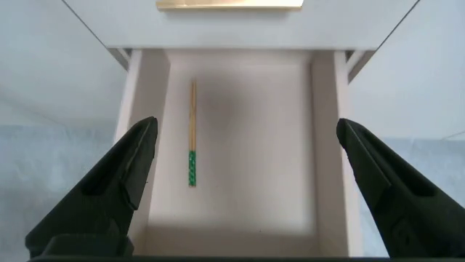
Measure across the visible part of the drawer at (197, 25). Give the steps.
True span ≈ 41.5 cm
Opposite edges: (86, 25), (396, 25)
Span in the image = 396 - 86 = 310 px
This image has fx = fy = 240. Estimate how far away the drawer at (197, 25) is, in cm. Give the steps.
Depth = focal length × true span / span in the image = 240 × 41.5 / 310 = 32.1 cm
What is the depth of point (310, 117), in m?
0.49
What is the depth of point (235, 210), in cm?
44.8
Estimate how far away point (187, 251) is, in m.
0.43
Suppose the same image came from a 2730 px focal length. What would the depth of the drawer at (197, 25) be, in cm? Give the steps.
Depth = focal length × true span / span in the image = 2730 × 41.5 / 310 = 365.5 cm
